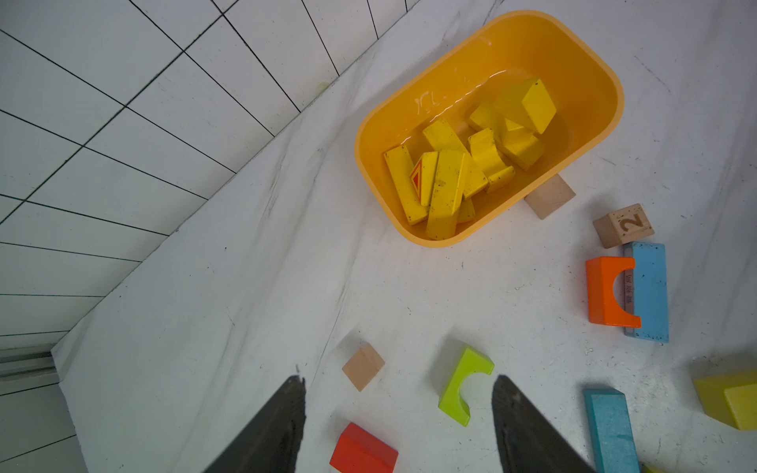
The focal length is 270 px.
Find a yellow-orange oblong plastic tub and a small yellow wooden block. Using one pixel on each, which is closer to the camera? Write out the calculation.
Yellow-orange oblong plastic tub: at (524, 46), depth ≈ 30.4 cm
Small yellow wooden block: at (524, 104), depth ≈ 24.9 cm
Compare the depths: 24.9 < 30.4
Answer: small yellow wooden block
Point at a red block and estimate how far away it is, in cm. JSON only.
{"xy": [364, 454], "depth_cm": 25.5}
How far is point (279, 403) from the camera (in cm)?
7.9
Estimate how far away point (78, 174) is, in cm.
28.2
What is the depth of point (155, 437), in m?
0.33
